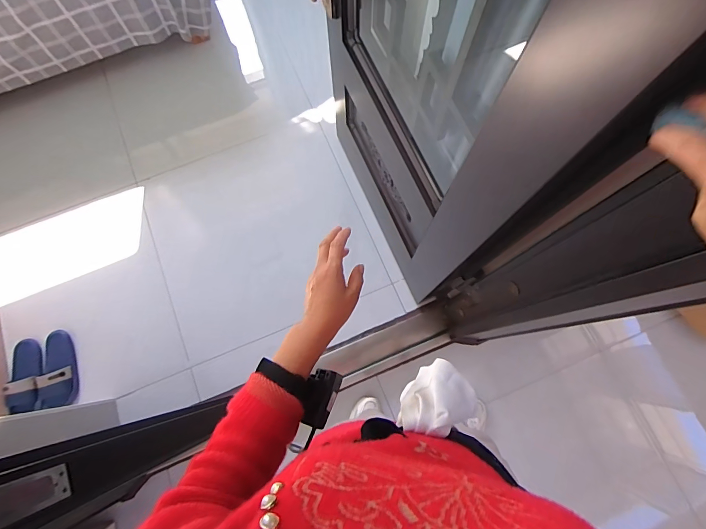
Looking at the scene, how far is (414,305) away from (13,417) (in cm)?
119.2

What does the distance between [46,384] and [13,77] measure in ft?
3.746

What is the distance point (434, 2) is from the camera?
60.6cm

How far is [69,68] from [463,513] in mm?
1986

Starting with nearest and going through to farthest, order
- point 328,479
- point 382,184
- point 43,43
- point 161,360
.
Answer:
point 328,479 → point 382,184 → point 43,43 → point 161,360

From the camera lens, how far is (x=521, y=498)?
0.888 ft

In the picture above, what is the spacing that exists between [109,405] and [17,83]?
4.173 feet

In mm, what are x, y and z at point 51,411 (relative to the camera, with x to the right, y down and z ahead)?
(-854, 416, 1041)

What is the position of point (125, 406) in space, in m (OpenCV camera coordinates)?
(-0.751, 0.470, 1.213)

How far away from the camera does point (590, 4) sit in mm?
797

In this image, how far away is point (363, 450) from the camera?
30.5 cm

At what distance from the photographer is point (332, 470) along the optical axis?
0.278 m

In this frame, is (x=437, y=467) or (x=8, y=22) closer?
(x=437, y=467)

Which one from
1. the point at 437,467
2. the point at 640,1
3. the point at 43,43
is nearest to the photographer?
the point at 437,467

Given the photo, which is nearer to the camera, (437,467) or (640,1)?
(437,467)

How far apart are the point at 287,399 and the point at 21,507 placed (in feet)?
1.169

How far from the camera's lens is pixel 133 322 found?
170.0 cm

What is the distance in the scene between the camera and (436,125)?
2.350 feet

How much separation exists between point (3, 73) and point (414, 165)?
165.8cm

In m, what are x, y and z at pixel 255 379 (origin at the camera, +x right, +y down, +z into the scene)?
(-0.112, 0.132, 0.423)

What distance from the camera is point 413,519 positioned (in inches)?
9.79

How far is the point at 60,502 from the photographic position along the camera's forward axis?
0.487m

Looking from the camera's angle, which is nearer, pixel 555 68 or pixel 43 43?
pixel 555 68
